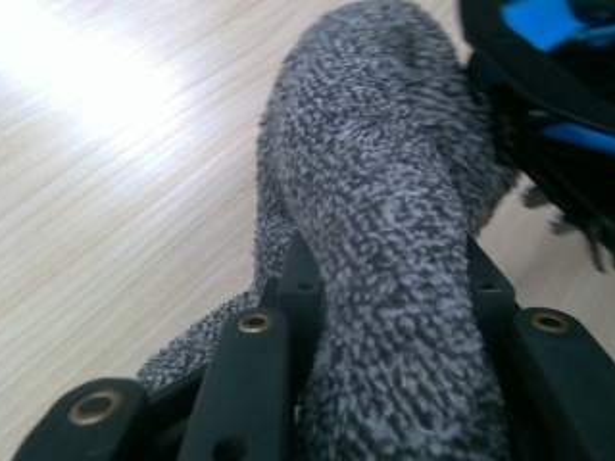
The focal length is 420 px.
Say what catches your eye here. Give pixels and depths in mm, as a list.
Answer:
- grey fuzzy cloth [381, 181]: 74 mm

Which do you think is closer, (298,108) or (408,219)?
(408,219)

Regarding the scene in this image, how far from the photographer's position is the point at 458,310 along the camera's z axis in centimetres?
6.4

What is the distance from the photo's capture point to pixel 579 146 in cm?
7.5

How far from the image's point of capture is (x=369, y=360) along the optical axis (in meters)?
0.061

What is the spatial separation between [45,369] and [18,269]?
0.165 ft

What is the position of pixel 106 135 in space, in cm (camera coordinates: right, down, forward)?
(-10.6, -5.1, 22.9)

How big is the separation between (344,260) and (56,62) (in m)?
0.277

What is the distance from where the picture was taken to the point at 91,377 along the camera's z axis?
158 mm

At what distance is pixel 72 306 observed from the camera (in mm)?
174

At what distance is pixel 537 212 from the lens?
0.599 ft

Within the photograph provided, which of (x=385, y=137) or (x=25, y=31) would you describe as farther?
(x=25, y=31)

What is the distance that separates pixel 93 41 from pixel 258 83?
0.396 feet

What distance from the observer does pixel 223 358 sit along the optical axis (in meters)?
0.065

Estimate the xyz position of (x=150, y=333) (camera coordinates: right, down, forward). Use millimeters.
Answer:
(-60, 40, 166)

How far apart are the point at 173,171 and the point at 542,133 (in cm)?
17.3

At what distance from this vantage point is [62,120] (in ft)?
0.780

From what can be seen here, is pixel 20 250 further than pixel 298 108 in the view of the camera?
Yes
